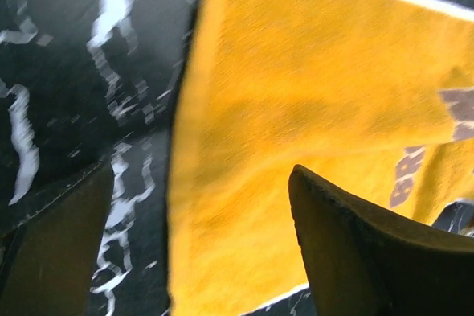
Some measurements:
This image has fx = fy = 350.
1. From the wrist camera view, how far is the towel at [355, 80] from the fingertips? Tell me briefly.
Approximately 12.5 centimetres.
